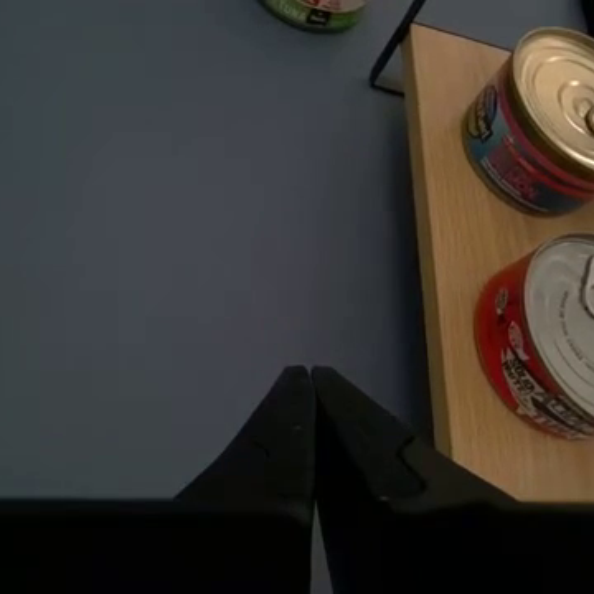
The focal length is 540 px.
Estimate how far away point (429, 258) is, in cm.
24.8
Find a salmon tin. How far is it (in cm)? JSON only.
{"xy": [565, 129], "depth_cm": 24.1}
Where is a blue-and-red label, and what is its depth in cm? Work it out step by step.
Location: (545, 188)
Endpoints: (476, 101), (570, 211)
Apparent span = sqrt((570 - 476)^2 + (211 - 101)^2) = 145 px
Physical span ≈ 7.1 cm
Distance = focal length * physical span / apparent span = 540 * 7.1 / 145 = 26.4 cm
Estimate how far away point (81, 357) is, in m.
0.228
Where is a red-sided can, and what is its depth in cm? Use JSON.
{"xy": [583, 330], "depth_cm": 21.5}
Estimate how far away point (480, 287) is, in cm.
24.6
